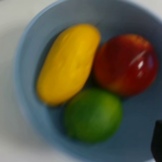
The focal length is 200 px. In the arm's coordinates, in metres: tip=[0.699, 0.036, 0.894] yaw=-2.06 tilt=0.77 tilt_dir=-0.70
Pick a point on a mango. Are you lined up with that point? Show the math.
Mango: pixel (67, 64)
Spot straight below the gripper: (41, 145)
Offset right in the image ≈ 0.019 m
Offset up in the image ≈ 0.083 m
Image right, in the arm's axes = (cos(yaw), sin(yaw)) = (cos(-2.06), sin(-2.06)) = (-0.470, -0.883)
Image up, in the arm's axes = (-sin(yaw), cos(yaw)) = (0.883, -0.470)
Move = offset right * image right + offset up * image up = 0.019 * (-0.470, -0.883) + 0.083 * (0.883, -0.470) = (0.064, -0.056) m
Target = tip + move = (0.699, 0.036) + (0.064, -0.056) = (0.763, -0.020) m
Distance to move = sqrt(0.064^2 + (-0.056)^2) = 0.085 m
Lined up (within 0.02 m)? 0.085 >= 0.02, so no
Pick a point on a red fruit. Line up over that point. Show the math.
Red fruit: pixel (126, 64)
Spot straight below the gripper: (41, 145)
Offset right in the image ≈ 0.081 m
Offset up in the image ≈ 0.080 m
Image right, in the arm's axes = (cos(yaw), sin(yaw)) = (cos(-2.06), sin(-2.06)) = (-0.470, -0.883)
Image up, in the arm's axes = (-sin(yaw), cos(yaw)) = (0.883, -0.470)
Move = offset right * image right + offset up * image up = 0.081 * (-0.470, -0.883) + 0.080 * (0.883, -0.470) = (0.033, -0.109) m
Target = tip + move = (0.699, 0.036) + (0.033, -0.109) = (0.732, -0.073) m
Distance to move = sqrt(0.033^2 + (-0.109)^2) = 0.114 m
Lined up already (within 0.02 m)? 0.114 >= 0.02, so no
